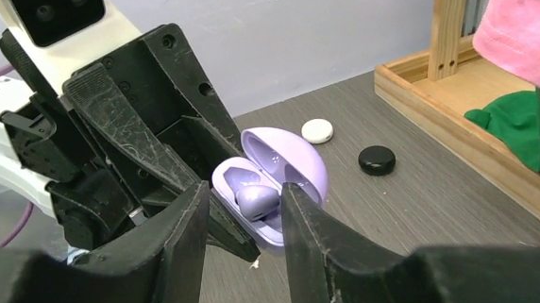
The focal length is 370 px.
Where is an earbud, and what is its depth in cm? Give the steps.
Pixel: (258, 200)
Edges: (240, 208), (277, 189)
Size in the image = √((277 − 240)² + (208 − 189)²) = 42 px
Actual size ≈ 1.7 cm
Depth = focal length × actual size / size in the image = 370 × 1.7 / 42 = 15.0 cm
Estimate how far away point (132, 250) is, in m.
0.079
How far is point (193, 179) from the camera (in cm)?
17.4
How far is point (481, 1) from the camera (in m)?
0.708
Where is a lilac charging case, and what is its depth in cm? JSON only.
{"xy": [280, 156], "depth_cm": 14.9}
